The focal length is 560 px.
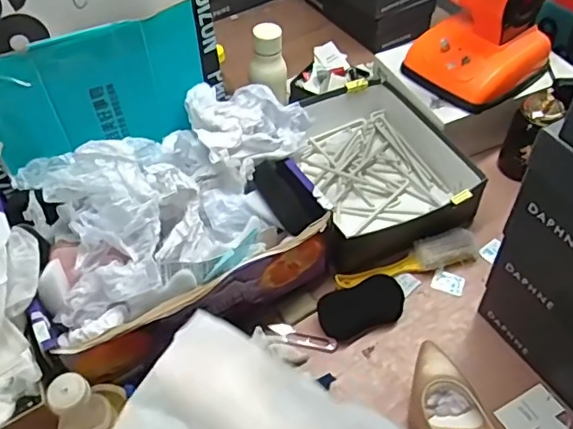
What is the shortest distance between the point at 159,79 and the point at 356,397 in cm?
51.1

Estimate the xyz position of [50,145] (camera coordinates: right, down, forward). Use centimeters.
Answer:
(-33.6, -9.8, 79.8)

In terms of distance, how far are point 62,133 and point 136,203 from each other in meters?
0.181

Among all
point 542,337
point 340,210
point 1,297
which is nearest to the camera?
point 1,297

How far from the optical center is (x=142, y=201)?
2.344 feet

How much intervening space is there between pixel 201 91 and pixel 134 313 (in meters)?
0.329

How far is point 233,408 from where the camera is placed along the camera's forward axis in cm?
43.5

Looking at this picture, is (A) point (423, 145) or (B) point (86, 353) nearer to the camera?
(B) point (86, 353)

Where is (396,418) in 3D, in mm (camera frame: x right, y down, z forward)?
(139, 259, 722)

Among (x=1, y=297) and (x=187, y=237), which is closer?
(x=1, y=297)

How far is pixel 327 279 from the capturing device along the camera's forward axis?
849mm

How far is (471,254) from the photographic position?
2.839ft

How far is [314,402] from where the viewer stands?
0.476 m

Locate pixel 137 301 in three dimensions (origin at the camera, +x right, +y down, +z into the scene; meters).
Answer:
(-0.187, 0.109, 0.707)

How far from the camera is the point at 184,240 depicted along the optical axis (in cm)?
75.3

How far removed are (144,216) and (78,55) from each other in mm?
226

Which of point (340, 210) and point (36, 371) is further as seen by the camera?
point (340, 210)

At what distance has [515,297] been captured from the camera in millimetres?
716

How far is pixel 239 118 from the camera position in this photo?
812 millimetres

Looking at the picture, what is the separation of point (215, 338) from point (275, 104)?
1.358ft

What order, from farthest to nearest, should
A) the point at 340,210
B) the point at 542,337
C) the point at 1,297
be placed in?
the point at 340,210 > the point at 542,337 > the point at 1,297

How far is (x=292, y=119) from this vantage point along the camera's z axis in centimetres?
84.4

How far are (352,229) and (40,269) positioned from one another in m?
0.471
